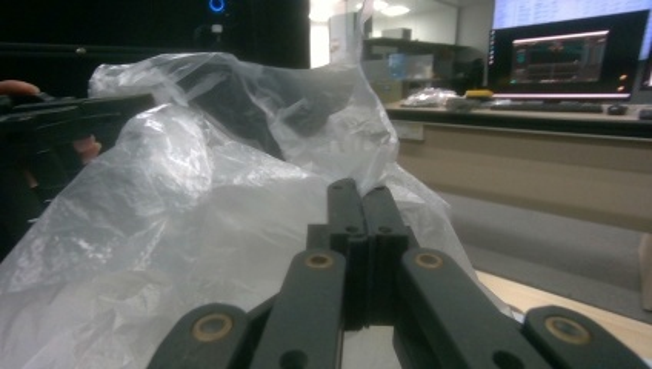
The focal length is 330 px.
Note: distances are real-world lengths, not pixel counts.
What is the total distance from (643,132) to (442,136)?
2.391ft

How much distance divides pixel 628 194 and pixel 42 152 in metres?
1.695

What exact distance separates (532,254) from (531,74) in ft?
3.047

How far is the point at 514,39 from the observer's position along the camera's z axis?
1642mm

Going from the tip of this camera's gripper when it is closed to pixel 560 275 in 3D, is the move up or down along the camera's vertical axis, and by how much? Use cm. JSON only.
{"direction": "down", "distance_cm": 42.2}

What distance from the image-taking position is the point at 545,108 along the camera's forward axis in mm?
1558

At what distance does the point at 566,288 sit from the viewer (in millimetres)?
1504

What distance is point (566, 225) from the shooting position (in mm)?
2048

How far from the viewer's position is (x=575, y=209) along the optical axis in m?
1.390

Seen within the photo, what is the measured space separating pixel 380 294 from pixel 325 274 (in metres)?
0.022

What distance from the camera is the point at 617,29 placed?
4.540 feet

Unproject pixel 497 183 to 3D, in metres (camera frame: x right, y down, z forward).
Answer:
(0.811, -0.011, 1.562)

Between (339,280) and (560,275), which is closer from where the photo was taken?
(339,280)

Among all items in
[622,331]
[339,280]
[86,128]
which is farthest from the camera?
[622,331]

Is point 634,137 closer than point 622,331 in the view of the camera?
No

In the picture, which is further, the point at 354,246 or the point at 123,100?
the point at 123,100

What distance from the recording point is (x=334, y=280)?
68mm

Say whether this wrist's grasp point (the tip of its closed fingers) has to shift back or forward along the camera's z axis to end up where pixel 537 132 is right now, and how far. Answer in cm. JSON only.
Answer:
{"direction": "forward", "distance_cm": 127.1}

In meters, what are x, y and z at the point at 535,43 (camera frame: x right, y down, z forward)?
(1.012, -0.683, 1.587)

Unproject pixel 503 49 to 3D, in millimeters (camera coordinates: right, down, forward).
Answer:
(910, -694, 1688)

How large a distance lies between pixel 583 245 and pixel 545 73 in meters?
0.976

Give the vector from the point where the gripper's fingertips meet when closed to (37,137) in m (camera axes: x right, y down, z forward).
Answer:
(-0.175, -0.036, 0.079)

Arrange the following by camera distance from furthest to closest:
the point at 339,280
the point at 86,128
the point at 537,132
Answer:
the point at 537,132 > the point at 86,128 > the point at 339,280

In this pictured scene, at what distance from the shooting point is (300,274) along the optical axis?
0.229ft

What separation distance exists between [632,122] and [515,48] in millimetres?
684

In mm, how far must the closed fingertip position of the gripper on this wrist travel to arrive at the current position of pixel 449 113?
1609

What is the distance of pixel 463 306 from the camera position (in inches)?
2.39
